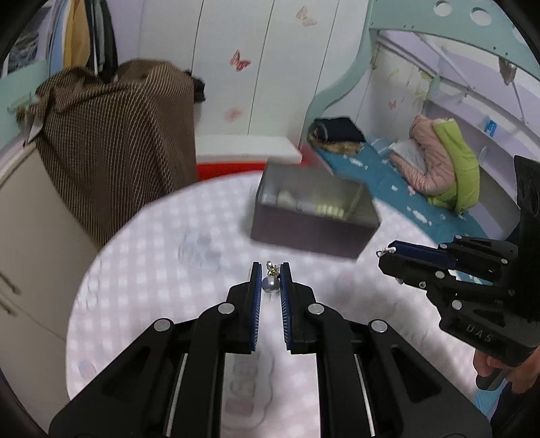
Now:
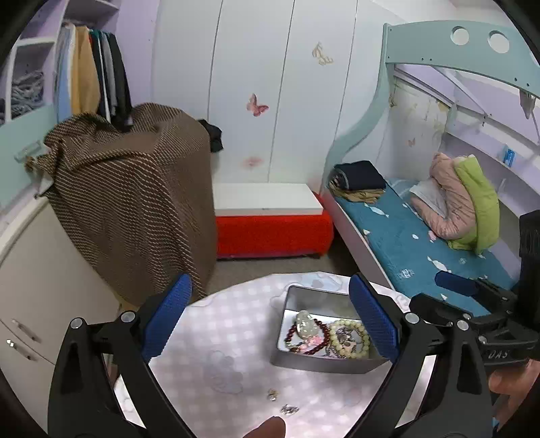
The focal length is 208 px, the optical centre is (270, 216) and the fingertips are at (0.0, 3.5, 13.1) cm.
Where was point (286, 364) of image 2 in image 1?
[267, 234]
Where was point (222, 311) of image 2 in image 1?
[202, 197]
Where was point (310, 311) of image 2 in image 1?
[291, 192]
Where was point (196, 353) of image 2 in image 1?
[172, 233]
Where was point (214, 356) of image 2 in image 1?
[191, 236]
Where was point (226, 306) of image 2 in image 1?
[207, 193]
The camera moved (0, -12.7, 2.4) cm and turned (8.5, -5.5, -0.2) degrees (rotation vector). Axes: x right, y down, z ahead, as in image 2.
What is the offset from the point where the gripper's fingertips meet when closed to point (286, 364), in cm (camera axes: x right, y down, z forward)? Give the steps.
Match in image 1: (267, 234)
Lens distortion: too large to triangulate
Depth ≈ 20.8 cm
Right of the camera ≈ 1.9 cm
Down from the camera ≈ 18.2 cm
From the fingertips = (right, down, depth) - fingertips = (1.9, 18.2, 20.8) - (0.0, 3.5, 13.1) = (1.9, 14.7, 7.7) cm
Would closing now pinch that exact spot? no
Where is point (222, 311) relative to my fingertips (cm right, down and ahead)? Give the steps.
Match in image 1: (202, 197)
Lens distortion: too large to triangulate
Depth ≈ 28.2 cm
Right of the camera ≈ -7.2 cm
Down from the camera ≈ 14.2 cm
From the fingertips = (right, down, depth) - fingertips = (-7.2, 14.2, 28.2) - (0.0, 3.5, 13.1) = (-7.2, 10.7, 15.1) cm
Would closing now pinch that exact spot? no
